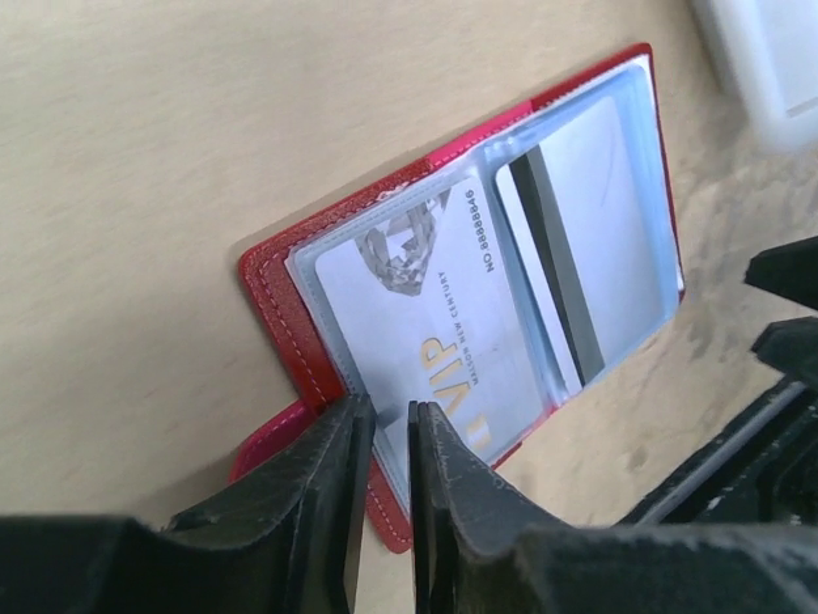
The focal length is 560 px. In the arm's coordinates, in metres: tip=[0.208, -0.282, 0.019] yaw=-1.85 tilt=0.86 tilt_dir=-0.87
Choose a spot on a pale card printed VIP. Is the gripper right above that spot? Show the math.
Pale card printed VIP: pixel (431, 316)
Where the gripper would land: (373, 404)
Error right in the picture ≈ 0.017 m
Error up in the picture ≈ 0.023 m
Picture right, in the arm's axes = (cos(yaw), sin(yaw)) = (cos(-1.85), sin(-1.85)) = (-0.276, -0.961)
Picture up, in the arm's axes = (-sin(yaw), cos(yaw)) = (0.961, -0.276)
Move = error right * picture right + error up * picture up = 0.017 * (-0.276, -0.961) + 0.023 * (0.961, -0.276) = (0.017, -0.023) m
Goal = tip + move = (0.208, -0.282) + (0.017, -0.023) = (0.225, -0.305) m
Distance to move = sqrt(0.017^2 + (-0.023)^2) = 0.029 m
Lined up (within 0.02 m)? 0.029 >= 0.02, so no
